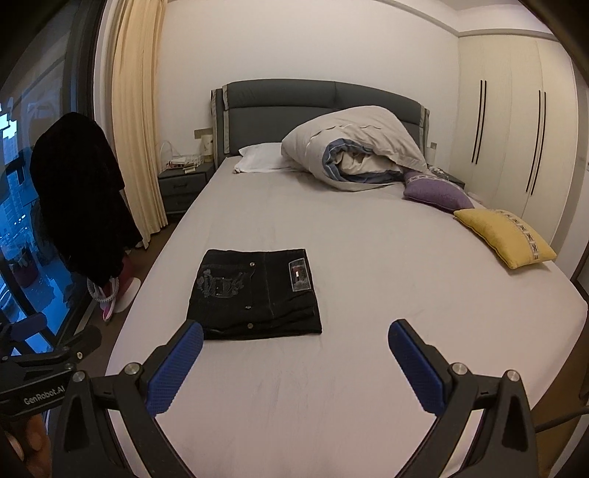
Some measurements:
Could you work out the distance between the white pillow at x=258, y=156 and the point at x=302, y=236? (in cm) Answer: 93.6
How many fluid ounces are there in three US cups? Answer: 24 US fluid ounces
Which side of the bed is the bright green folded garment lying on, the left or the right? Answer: The garment is black; it lies left of centre.
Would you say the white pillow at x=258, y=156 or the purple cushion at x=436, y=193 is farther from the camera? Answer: white pillow
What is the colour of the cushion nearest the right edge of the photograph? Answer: The cushion nearest the right edge is yellow.
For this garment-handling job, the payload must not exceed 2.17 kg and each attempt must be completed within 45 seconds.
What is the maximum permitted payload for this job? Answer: The maximum permitted payload is 2.17 kg.
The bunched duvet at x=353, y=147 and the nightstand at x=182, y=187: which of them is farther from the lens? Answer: nightstand
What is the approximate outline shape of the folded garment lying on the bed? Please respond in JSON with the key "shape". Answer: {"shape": "rectangular"}
